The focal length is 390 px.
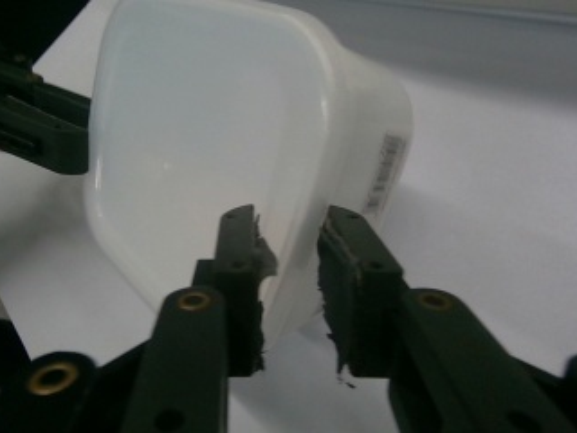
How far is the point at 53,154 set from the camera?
0.156 metres

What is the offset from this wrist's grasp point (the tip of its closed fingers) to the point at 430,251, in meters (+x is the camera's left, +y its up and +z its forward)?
(-0.060, -0.008, 0.057)

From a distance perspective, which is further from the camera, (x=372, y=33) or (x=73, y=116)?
(x=372, y=33)

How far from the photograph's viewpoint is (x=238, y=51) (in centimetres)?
10.8

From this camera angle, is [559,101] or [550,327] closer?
[550,327]

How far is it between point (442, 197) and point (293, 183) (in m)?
0.103

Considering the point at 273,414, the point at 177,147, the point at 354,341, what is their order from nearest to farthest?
1. the point at 354,341
2. the point at 177,147
3. the point at 273,414

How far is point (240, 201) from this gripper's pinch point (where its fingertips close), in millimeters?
19

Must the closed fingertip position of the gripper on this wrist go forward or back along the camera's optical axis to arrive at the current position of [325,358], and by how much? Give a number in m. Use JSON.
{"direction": "forward", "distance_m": 0.054}

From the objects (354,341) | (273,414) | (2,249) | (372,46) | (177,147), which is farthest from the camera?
(2,249)

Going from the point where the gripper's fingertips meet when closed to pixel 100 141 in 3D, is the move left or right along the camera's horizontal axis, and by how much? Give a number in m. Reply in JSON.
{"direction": "left", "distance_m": 0.084}

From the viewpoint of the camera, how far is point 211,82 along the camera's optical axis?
12.1 centimetres

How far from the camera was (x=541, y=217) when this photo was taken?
16.0 cm

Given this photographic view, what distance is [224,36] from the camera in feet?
0.363

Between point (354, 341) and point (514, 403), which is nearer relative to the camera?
point (514, 403)

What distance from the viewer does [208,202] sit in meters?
0.132

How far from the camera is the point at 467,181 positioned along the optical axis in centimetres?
17.7

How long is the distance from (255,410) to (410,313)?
12.6cm

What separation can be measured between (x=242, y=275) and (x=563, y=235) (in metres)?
0.138

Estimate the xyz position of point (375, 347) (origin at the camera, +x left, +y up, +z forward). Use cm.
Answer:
(-1.7, -2.5, 7.8)

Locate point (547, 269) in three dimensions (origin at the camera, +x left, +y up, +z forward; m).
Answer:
(-0.095, -0.020, 0.152)

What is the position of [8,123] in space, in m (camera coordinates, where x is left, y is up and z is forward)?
(0.116, 0.039, 0.152)

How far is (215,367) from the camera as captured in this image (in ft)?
0.168

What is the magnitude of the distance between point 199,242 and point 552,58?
0.177 meters

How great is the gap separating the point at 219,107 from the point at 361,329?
0.261 ft

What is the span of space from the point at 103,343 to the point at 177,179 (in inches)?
4.84

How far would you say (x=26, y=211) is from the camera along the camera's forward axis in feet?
0.951
